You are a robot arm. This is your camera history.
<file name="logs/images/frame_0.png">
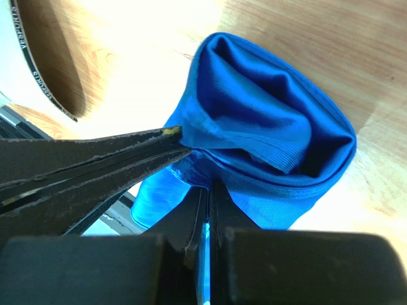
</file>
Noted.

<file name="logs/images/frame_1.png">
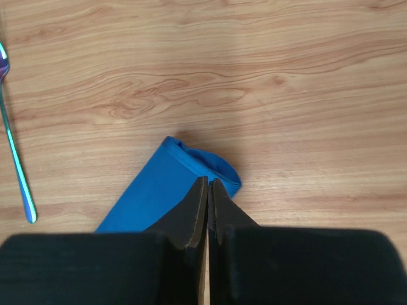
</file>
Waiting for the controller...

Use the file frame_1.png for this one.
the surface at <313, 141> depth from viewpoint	24.4 cm.
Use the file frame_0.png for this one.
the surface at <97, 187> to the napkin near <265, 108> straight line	6.8 cm.
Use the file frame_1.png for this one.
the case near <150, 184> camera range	24.3 cm.
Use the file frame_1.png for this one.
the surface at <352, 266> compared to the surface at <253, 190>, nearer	The surface at <352, 266>.
